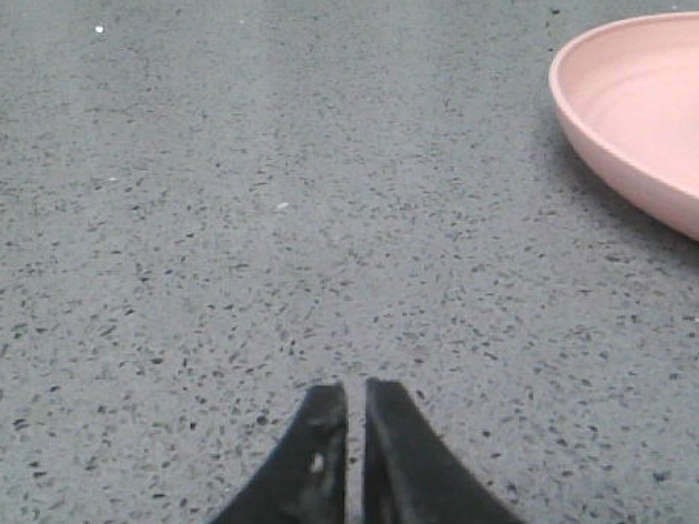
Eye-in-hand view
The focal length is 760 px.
Looking at this photo, is the spot at (453, 88) or the spot at (649, 335) farther from where the picture was taken? Reply in plain English.

It would be the spot at (453, 88).

Is the spot at (361, 238) less than 100 millimetres away from where the picture was taken? Answer yes or no.

no

Verify: the spot at (599, 42) has smaller depth from the camera than the spot at (690, 440). Answer yes or no.

no

I need to know: is the spot at (483, 165) over 600 millimetres from the camera? Answer yes or no.

no

Could you work out the distance between the spot at (483, 165) and the spot at (599, 42)? No need to be exact. Reply in plain English.

Approximately 84 millimetres.

Quick sanity check: the spot at (344, 36) more than 200 millimetres out from the camera? Answer yes or no.

yes

Can you measure the spot at (453, 88) to the spot at (344, 36)? No need to be exact. Reply in plain English.

Approximately 84 millimetres.

